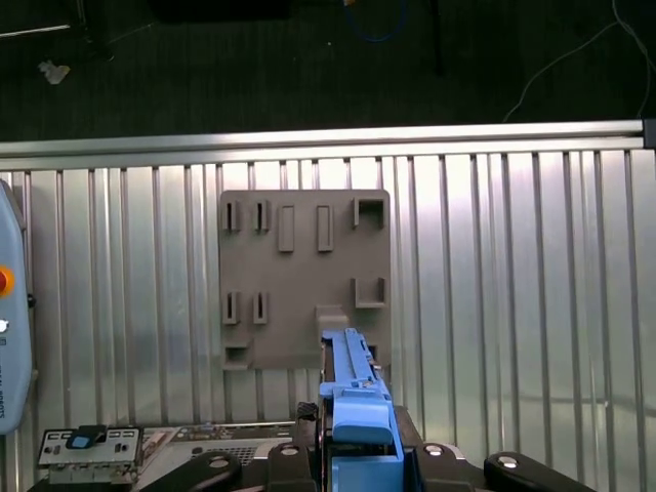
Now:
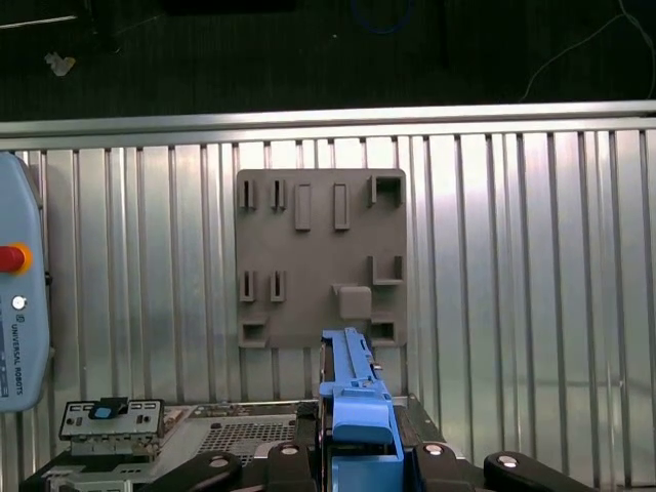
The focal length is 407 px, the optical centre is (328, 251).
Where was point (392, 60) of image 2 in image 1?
[386, 68]
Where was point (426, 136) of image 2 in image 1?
[411, 157]
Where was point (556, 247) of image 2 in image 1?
[540, 267]
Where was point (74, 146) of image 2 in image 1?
[58, 166]
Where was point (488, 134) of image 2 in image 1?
[473, 154]
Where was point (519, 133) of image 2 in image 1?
[503, 153]
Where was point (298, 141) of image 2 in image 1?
[282, 162]
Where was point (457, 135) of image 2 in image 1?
[442, 155]
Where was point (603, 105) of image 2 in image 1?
[588, 125]
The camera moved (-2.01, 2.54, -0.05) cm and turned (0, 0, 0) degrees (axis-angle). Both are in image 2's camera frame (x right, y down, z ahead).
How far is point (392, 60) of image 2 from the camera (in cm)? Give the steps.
In image 1: (386, 68)
Lens distortion: small
Corrected for the turn = (386, 68) rotated by (0, 0, 0) degrees = (386, 68)
Shift in y = 68 − 60 = 8 px, too small to triangulate
Estimated depth ≈ 132.8 cm
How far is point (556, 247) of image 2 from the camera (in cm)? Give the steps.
In image 1: (540, 267)
Lens distortion: small
Corrected for the turn = (540, 267) rotated by (0, 0, 0) degrees = (540, 267)
Shift in y = 267 − 247 = 20 px
Pixels from centre = 267 − 251 = 16 px
Depth = (focal length × move down − pixels from centre × move ahead) / shift = (407 × 2.54 − 16 × (-0.05)) / 20 = (1033.78 − (-0.8)) / 20 = 1034.58 / 20 = 51.7 cm
